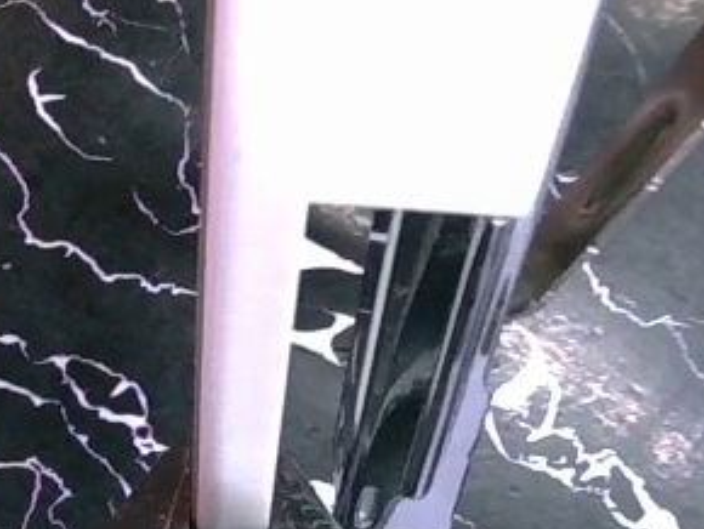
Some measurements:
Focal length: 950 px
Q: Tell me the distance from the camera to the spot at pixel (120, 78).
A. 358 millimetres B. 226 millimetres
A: B
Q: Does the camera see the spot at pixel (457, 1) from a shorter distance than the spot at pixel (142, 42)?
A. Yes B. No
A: A
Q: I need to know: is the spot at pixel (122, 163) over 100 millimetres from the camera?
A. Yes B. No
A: A
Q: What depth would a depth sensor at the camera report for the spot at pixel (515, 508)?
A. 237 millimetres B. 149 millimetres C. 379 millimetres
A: A
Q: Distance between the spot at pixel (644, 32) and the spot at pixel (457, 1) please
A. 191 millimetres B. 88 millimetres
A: A
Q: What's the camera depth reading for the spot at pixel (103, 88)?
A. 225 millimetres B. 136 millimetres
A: A
